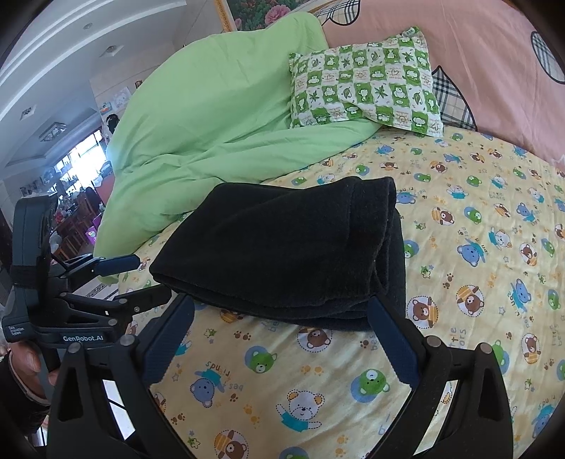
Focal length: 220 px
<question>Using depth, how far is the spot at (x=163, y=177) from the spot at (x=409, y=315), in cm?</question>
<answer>Just about 51.7 cm.</answer>
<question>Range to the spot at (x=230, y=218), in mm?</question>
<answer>About 216 mm from the camera.</answer>
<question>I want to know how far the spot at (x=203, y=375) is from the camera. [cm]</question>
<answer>It's 15.2 cm away.</answer>
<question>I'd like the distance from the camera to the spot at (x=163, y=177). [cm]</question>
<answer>44.0 cm from the camera.</answer>
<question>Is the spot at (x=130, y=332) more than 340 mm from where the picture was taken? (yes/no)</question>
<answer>no</answer>
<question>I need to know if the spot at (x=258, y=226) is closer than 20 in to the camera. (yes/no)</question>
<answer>yes</answer>
